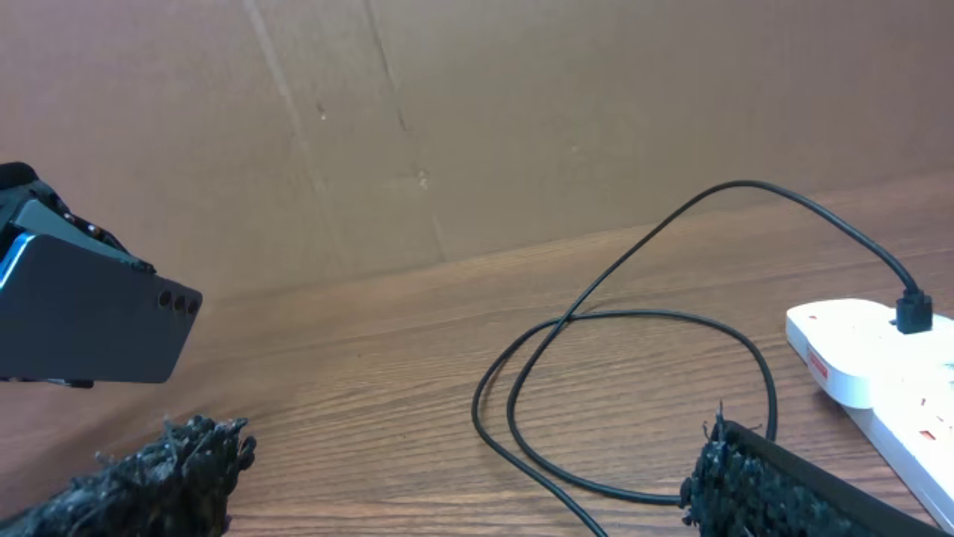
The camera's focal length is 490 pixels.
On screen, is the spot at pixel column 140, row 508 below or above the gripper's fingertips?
The spot at pixel column 140, row 508 appears below the gripper's fingertips in the picture.
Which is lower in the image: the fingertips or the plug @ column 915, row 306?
In the image, the fingertips appear lower than the plug @ column 915, row 306.
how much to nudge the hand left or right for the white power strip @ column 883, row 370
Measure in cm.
It's 21.9 cm right.
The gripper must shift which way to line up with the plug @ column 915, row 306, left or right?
Right, as far as I can tell.
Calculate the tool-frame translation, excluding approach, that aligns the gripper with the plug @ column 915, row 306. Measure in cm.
It's 23.5 cm right and 5.4 cm down.
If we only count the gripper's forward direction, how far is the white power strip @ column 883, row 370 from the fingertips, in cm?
Roughly 14.0 cm ahead of the tips.
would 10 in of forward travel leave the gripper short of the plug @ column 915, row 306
No.
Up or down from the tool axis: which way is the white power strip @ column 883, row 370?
It's down.
